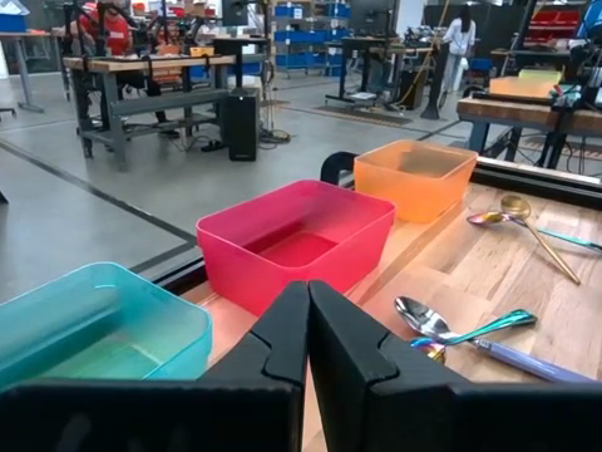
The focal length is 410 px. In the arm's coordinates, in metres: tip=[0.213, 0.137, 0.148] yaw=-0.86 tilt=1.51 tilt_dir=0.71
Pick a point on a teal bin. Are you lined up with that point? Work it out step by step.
Teal bin: pixel (97, 327)
Going straight down, the gripper lands: below the picture
Error right in the picture ~ -0.144 m
Error up in the picture ~ 0.161 m
Picture right, in the arm's axes = (cos(yaw), sin(yaw)) = (cos(-0.86), sin(-0.86)) = (0.652, -0.758)
Picture up, in the arm's axes = (-sin(yaw), cos(yaw)) = (0.758, 0.652)
Move = error right * picture right + error up * picture up = -0.144 * (0.652, -0.758) + 0.161 * (0.758, 0.652) = (0.028, 0.214) m
Target = tip + move = (0.213, 0.137) + (0.028, 0.214) = (0.241, 0.351) m
Distance to move = sqrt(0.028**2 + 0.214**2) = 0.216 m
Lined up (within 0.02 m)? 0.216 >= 0.02, so no
